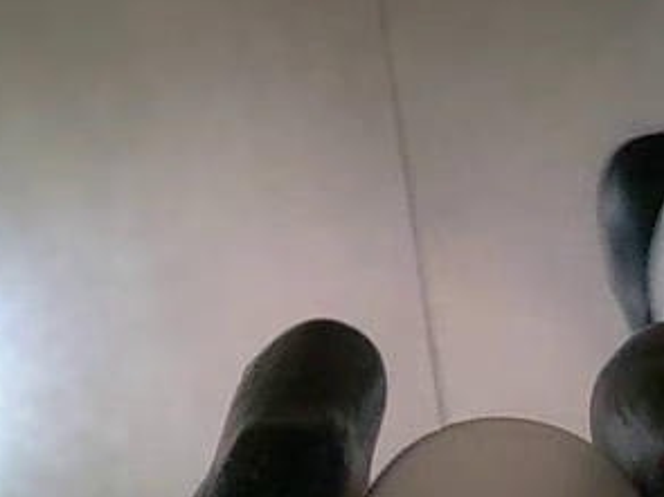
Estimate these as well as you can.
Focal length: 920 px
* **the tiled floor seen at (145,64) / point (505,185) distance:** 259 millimeters
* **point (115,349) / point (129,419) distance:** 52 millimeters
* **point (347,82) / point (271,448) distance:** 554 millimeters
